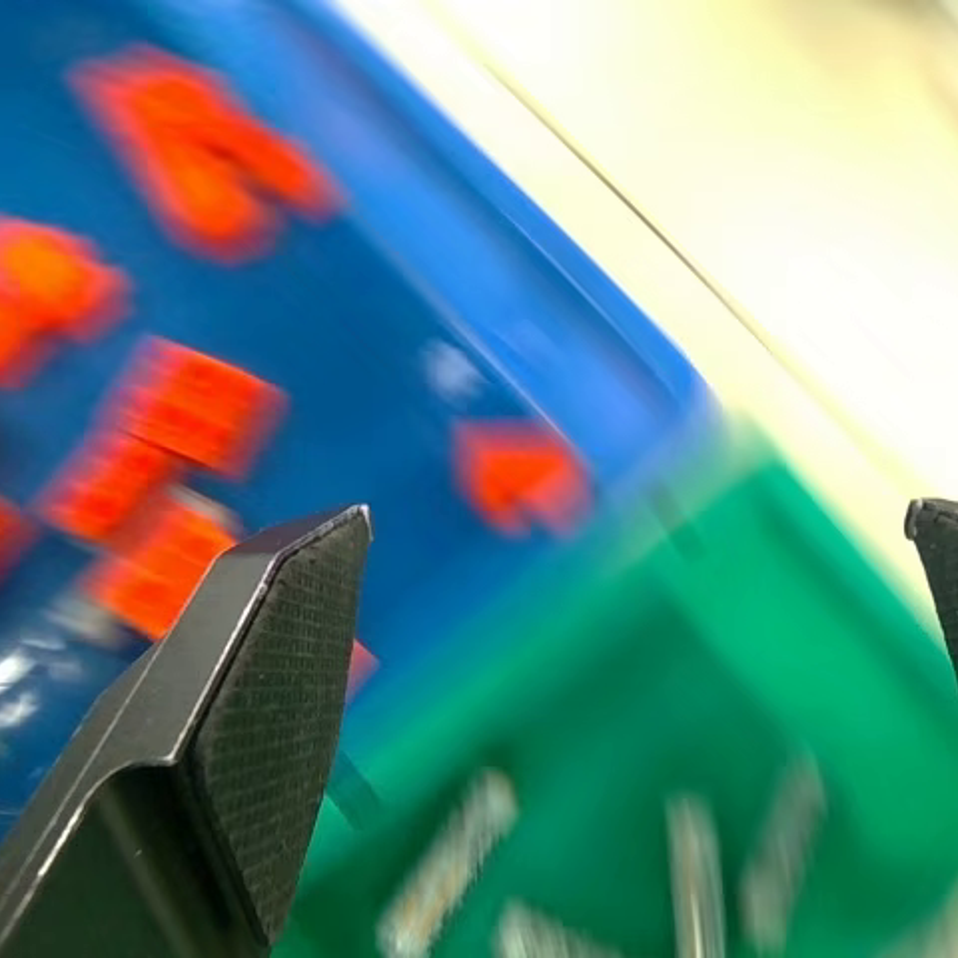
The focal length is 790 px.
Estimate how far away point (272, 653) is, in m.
0.070
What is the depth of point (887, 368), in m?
0.280
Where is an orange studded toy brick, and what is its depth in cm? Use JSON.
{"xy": [116, 474], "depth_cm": 21.5}
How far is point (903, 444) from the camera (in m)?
0.266
